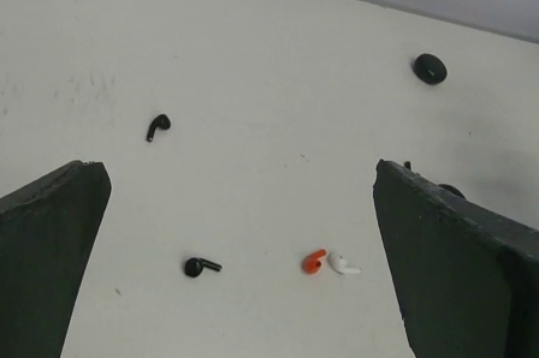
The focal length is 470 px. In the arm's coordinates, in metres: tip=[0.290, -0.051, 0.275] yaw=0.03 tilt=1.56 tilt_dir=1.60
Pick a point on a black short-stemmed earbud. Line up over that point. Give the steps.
Black short-stemmed earbud: pixel (194, 264)
Where the gripper would land: (106, 345)
Gap right in the image ≈ 0.059 m
Gap up in the image ≈ 0.066 m
Image right, in the arm's axes = (cos(yaw), sin(yaw)) = (cos(0.03), sin(0.03)) = (1.000, 0.030)
Image up, in the arm's axes = (-sin(yaw), cos(yaw)) = (-0.030, 1.000)
Move = gap right * image right + gap up * image up = 0.059 * (1.000, 0.030) + 0.066 * (-0.030, 1.000) = (0.057, 0.068) m
New position = tip + move = (0.290, -0.051) + (0.057, 0.068) = (0.347, 0.017) m
Length of the move = sqrt(0.057^2 + 0.068^2) = 0.089 m
Lined up to begin with (within 0.02 m)? 0.089 >= 0.02, so no
